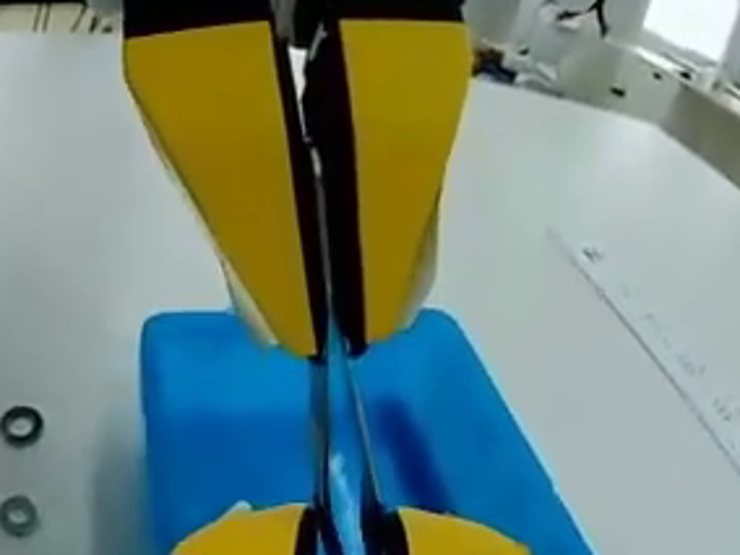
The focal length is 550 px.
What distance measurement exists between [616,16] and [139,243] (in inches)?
176.75

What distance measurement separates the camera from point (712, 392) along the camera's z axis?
12.33 inches

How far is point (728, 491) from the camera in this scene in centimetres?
24.4

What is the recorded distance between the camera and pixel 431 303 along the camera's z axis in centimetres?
31.8

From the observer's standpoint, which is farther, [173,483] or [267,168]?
[173,483]

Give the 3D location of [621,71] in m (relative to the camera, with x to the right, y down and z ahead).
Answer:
(1.655, -1.334, 3.161)

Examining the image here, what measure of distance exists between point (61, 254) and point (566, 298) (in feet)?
1.042

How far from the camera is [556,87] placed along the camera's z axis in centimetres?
202.1

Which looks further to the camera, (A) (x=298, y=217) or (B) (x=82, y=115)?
(B) (x=82, y=115)

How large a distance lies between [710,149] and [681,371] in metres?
2.968

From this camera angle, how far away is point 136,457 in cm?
18.9

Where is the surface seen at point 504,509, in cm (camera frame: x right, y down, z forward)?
(4.7, 8.1, 17.7)

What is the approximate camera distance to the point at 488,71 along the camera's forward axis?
2.052 m

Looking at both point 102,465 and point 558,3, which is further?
point 558,3

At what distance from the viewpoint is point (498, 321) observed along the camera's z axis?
319mm

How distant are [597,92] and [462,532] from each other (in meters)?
3.737

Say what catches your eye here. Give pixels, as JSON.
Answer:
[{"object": "thin metal tweezers", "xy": [332, 410]}]

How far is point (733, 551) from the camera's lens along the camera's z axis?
210 millimetres
